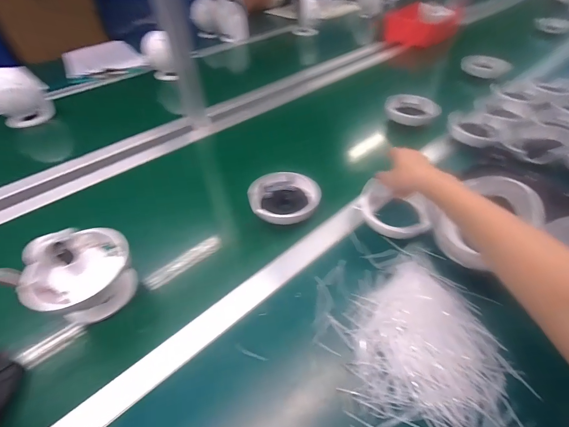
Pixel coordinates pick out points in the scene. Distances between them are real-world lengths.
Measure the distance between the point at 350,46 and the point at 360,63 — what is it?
37.6 centimetres

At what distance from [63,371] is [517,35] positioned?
1935 millimetres

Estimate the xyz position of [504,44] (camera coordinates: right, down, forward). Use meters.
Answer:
(1.035, -0.796, 1.360)

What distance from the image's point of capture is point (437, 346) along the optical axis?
1.181ft

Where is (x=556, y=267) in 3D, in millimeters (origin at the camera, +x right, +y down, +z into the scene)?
(237, 47, 251)

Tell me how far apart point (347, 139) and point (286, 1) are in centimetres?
98.3

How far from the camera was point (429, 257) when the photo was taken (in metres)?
0.468

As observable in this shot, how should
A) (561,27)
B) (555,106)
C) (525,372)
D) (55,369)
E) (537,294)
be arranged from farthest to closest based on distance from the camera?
(561,27)
(555,106)
(55,369)
(525,372)
(537,294)

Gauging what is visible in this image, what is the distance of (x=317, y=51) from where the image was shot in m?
1.341

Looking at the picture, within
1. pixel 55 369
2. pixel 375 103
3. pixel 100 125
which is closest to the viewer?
pixel 55 369

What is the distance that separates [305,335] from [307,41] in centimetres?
132.4

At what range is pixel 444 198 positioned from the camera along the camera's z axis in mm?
353

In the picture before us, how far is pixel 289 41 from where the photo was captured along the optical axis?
1.305 meters

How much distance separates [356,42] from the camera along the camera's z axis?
4.532 ft

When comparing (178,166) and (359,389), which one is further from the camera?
(178,166)

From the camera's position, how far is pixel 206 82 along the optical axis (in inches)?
49.66

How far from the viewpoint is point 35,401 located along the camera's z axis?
1.234 ft

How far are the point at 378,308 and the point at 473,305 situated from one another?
0.137 metres

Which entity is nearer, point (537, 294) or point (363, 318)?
point (537, 294)

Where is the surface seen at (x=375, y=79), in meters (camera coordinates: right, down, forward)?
(0.331, -0.487, 1.051)

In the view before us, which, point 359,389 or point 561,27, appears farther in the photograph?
point 561,27

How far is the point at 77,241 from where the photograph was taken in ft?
1.276

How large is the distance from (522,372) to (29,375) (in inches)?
24.08
